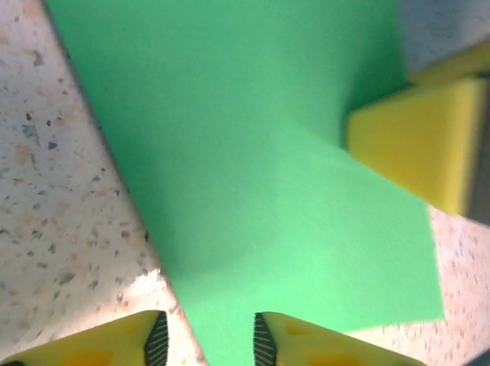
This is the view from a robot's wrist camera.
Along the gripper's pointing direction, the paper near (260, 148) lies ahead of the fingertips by 4.4 centimeters.
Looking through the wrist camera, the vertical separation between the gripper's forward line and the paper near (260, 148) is 3.6 centimeters up.
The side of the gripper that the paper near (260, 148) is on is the right.
